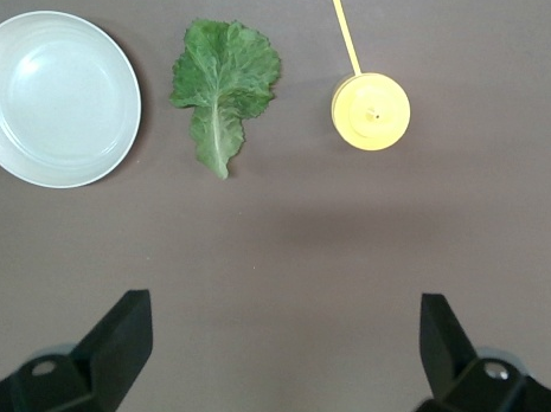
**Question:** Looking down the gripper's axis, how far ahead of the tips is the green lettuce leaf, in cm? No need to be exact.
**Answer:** Approximately 36cm

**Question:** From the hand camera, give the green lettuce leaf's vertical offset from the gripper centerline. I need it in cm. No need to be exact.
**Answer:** Up 9cm

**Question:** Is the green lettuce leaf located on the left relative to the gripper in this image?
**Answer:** Yes

